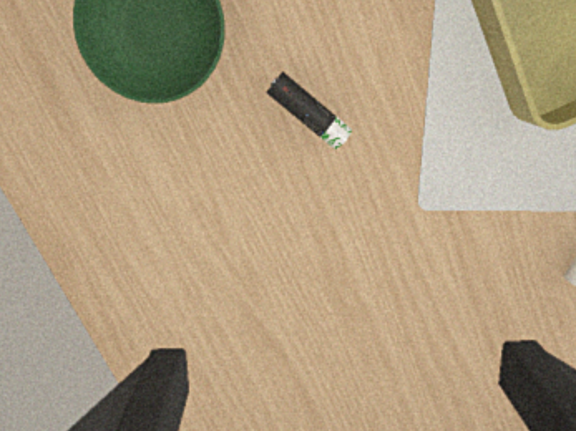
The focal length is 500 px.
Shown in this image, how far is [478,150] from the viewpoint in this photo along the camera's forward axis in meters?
0.398

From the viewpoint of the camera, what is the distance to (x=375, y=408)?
48.8 centimetres

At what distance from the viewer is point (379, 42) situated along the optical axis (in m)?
0.371

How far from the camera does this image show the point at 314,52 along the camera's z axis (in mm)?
374

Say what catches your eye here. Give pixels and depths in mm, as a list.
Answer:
- bowl (148, 24): 362 mm
- battery (309, 110): 369 mm

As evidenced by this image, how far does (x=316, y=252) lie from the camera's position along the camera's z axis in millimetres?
432

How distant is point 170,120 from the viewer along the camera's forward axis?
1.284ft

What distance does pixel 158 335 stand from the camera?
46.0 centimetres
